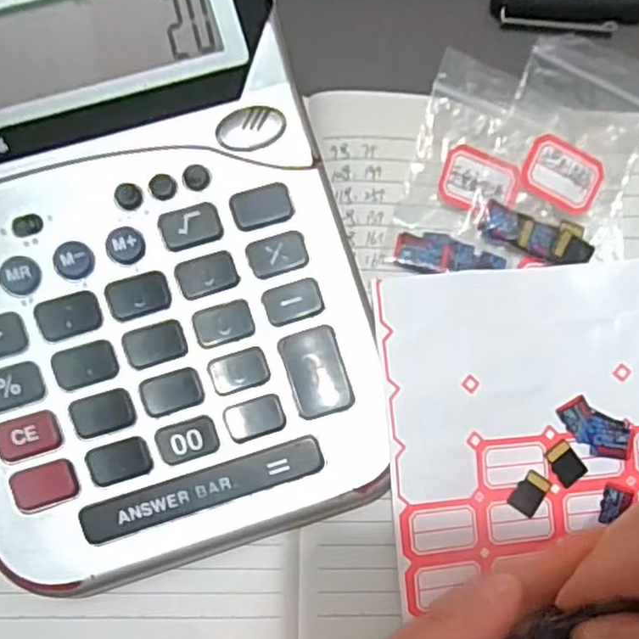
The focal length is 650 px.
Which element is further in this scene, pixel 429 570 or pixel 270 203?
pixel 270 203

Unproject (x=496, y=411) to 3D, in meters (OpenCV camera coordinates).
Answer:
(0.062, 0.033, 0.219)

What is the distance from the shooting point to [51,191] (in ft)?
0.758

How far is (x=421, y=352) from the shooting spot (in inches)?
8.66

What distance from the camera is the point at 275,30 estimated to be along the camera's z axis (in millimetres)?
235

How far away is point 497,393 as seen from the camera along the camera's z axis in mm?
221

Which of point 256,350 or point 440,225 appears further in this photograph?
point 440,225

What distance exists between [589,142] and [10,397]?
0.211 m

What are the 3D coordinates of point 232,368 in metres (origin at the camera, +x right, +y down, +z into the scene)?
(-0.027, 0.019, 0.218)

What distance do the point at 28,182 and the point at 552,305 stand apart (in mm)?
173

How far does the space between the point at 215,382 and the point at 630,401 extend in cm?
14.5

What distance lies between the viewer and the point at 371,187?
25.3cm

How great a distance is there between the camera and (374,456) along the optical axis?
21.0cm

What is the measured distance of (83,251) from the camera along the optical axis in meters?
0.226

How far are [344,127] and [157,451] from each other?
5.32 inches

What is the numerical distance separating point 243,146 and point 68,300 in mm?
74

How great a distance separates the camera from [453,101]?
24.6 centimetres

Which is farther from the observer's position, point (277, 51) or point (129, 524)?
point (277, 51)

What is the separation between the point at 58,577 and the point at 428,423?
0.421 ft

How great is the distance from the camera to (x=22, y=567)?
204mm

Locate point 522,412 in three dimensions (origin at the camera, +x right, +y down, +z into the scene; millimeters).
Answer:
(71, 34, 220)
